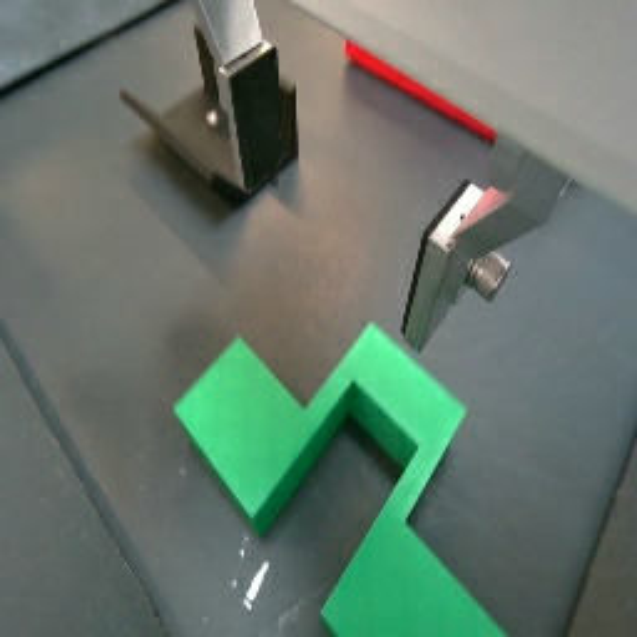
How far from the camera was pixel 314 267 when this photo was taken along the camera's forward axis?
0.911 ft

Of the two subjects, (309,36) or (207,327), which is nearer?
(207,327)

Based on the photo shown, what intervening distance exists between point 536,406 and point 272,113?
19.3 cm

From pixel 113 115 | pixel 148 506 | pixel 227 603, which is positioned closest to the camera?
pixel 227 603

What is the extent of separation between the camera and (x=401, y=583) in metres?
0.161

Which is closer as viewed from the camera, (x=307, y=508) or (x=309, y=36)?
(x=307, y=508)

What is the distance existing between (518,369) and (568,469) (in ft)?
0.161

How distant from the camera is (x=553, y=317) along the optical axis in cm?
25.6

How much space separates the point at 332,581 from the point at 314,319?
4.64 inches

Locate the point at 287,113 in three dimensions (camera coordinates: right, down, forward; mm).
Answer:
(-19, -121, 304)

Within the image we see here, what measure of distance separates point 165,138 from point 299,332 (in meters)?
0.154

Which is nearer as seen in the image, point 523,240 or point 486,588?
point 486,588

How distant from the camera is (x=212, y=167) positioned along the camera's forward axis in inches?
10.68

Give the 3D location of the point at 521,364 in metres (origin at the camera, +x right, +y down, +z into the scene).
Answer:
(0.130, 0.022, 0.240)

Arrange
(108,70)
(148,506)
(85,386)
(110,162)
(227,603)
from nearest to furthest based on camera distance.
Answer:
(227,603)
(148,506)
(85,386)
(110,162)
(108,70)

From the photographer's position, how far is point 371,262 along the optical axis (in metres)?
0.279

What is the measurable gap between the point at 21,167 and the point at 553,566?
441 mm

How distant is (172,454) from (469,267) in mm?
176

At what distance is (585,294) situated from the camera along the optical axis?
26.3cm

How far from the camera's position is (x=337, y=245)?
0.941 feet

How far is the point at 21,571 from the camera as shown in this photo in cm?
16.5

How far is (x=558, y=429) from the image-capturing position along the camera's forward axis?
221mm

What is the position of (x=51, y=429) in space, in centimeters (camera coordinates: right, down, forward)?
(-15.2, 4.9, 22.4)
